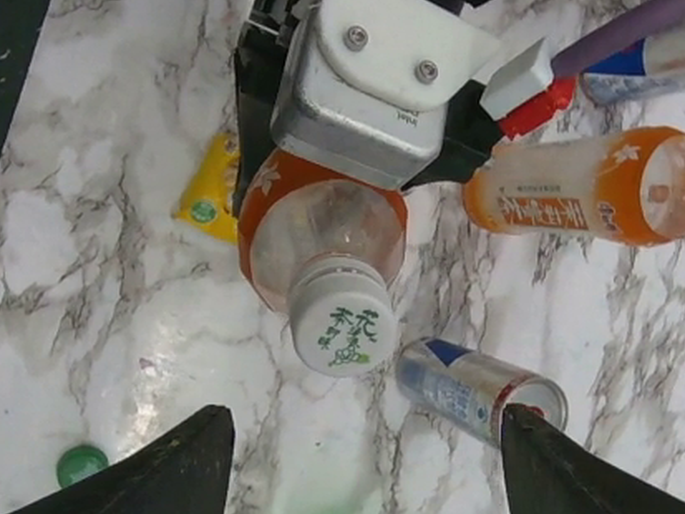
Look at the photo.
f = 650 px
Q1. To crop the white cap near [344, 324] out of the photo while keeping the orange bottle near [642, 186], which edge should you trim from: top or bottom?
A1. bottom

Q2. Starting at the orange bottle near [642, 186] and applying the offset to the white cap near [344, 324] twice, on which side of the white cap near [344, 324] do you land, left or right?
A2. left

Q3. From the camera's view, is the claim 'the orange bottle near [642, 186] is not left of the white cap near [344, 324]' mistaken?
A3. no

